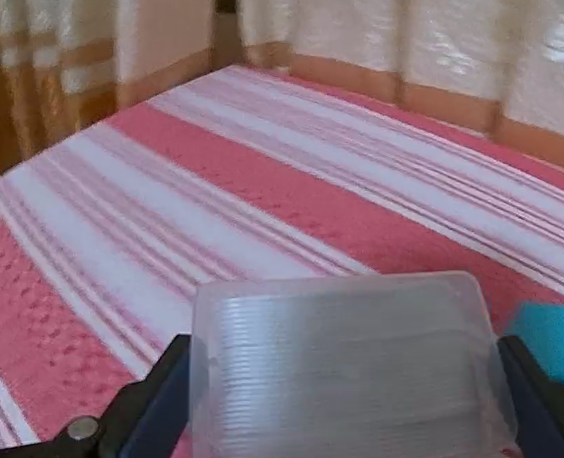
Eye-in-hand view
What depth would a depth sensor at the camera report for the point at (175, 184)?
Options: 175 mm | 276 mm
276 mm

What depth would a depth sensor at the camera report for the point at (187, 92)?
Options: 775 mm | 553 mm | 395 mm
395 mm

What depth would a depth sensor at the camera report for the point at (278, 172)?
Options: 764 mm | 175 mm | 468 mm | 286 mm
286 mm

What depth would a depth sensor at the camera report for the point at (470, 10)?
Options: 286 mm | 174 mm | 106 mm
286 mm

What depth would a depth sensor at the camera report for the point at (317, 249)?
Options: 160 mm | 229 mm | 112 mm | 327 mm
229 mm

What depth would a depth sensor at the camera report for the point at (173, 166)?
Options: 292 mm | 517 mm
292 mm

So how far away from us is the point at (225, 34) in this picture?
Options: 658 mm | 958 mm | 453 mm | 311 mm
453 mm

